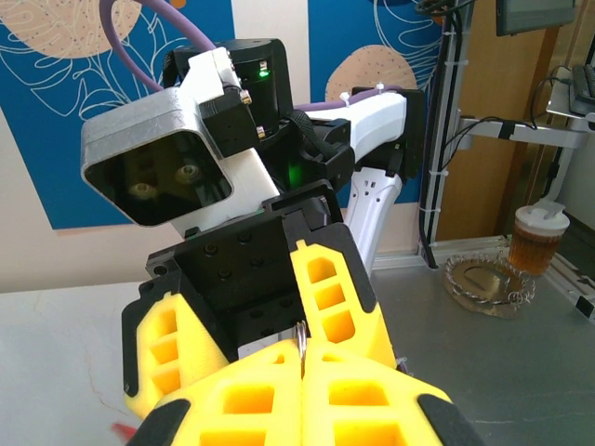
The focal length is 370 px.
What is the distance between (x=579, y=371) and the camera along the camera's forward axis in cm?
55.4

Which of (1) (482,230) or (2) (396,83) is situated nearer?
(2) (396,83)

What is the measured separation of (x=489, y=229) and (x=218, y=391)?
1.192m

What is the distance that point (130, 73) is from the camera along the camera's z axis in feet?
2.046

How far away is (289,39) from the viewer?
0.620m

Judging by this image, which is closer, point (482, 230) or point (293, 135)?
point (293, 135)

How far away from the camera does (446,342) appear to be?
2.011ft

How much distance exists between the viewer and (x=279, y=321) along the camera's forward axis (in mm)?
186

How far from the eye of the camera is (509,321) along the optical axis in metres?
0.646

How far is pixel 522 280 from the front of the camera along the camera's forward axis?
726 mm

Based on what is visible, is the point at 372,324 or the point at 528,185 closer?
the point at 372,324

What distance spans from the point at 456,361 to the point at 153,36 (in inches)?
28.22

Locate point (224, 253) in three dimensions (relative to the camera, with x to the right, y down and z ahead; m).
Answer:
(-0.033, 0.014, 0.162)

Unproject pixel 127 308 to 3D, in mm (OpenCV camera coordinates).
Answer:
(-71, 36, 151)

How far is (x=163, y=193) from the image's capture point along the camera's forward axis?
0.139 m

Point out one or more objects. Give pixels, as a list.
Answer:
- keyring [302, 334]

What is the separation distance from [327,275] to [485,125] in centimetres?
65.4

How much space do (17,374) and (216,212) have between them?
0.649m
